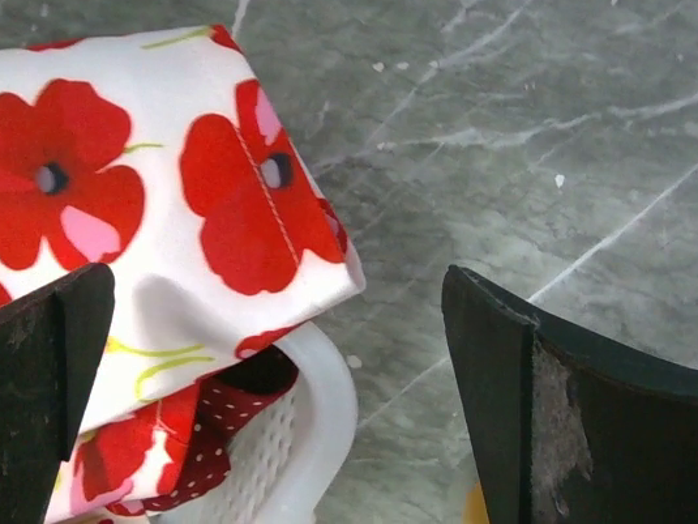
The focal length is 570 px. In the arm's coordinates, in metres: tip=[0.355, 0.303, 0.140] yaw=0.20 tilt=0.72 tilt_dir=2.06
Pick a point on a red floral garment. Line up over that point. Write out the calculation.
Red floral garment: pixel (252, 196)
Spot straight below the gripper: (284, 271)
Offset right in the image ≈ -0.011 m
Offset up in the image ≈ 0.020 m
Image right, in the arm's axes = (cos(yaw), sin(yaw)) = (cos(0.20), sin(0.20)) = (0.980, 0.199)
Image up, in the arm's axes = (-sin(yaw), cos(yaw)) = (-0.199, 0.980)
Move = offset right × image right + offset up × image up = -0.011 × (0.980, 0.199) + 0.020 × (-0.199, 0.980) = (-0.015, 0.017) m
Goal = tip + move = (0.355, 0.303) + (-0.015, 0.017) = (0.340, 0.320) m
Distance to move = √((-0.015)² + 0.017²) = 0.023 m
Lined up before the move (within 0.02 m)? 0.023 ≥ 0.02, so no
